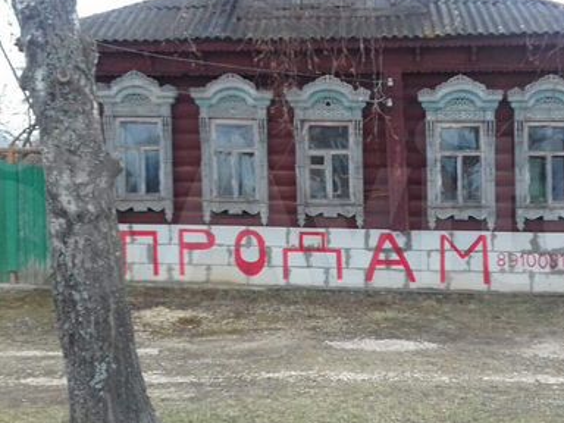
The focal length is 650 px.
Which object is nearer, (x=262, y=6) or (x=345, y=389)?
(x=345, y=389)

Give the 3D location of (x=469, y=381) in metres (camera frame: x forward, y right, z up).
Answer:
(5.38, 1.56, -1.41)

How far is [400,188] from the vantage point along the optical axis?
10.1m

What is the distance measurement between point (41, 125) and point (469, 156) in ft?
25.6

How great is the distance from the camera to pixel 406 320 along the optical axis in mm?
8566

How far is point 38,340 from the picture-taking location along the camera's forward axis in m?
7.47

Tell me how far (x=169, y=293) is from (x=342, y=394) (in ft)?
19.0

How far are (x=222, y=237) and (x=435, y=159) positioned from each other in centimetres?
361

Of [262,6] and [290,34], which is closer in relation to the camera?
[290,34]

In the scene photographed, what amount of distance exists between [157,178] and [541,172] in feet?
20.0

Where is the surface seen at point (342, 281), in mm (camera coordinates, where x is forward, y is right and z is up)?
(10442, 981, -1117)

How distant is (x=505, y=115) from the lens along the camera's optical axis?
10074 millimetres

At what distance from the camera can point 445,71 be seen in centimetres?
999

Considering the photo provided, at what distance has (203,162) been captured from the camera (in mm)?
10565

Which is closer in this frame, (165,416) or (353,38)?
(165,416)

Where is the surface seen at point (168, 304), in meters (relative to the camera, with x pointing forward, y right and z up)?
(9.55, -1.65, -1.35)

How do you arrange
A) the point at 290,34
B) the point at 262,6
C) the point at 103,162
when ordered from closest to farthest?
the point at 103,162
the point at 290,34
the point at 262,6

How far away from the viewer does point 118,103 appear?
417 inches

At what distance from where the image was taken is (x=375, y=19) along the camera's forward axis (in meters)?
10.2

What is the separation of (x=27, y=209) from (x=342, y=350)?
6400mm

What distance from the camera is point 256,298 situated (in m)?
9.89

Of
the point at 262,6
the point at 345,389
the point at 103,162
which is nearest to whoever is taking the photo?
the point at 103,162

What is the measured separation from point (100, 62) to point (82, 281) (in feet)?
25.3
